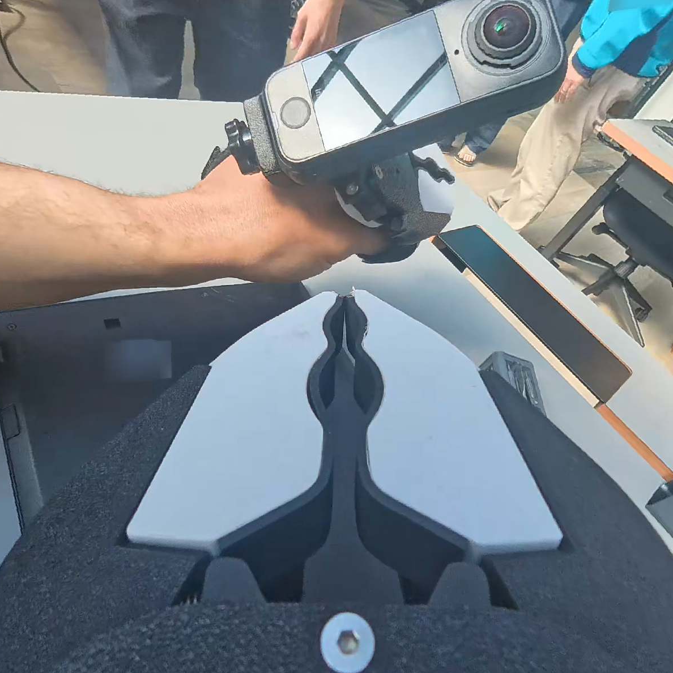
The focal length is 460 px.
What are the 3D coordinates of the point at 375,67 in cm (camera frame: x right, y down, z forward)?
(1.5, -9.9, 16.4)

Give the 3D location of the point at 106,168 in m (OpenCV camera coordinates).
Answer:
(-0.197, -0.147, 0.395)

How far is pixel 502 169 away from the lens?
2.975m

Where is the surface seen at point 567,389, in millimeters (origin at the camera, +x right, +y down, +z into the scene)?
(228, 50, 443)

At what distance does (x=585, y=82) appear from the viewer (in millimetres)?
1595

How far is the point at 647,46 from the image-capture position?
1451 mm

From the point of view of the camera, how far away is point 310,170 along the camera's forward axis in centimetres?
17.8

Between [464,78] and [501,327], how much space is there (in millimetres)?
341

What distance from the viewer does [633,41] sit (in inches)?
57.15

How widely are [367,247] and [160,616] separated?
21.5 centimetres

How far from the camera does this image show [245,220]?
218 millimetres

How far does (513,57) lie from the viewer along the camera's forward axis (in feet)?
0.507

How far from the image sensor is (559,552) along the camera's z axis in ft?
0.207

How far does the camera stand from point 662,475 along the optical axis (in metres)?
0.419

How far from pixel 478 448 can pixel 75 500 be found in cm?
6.4
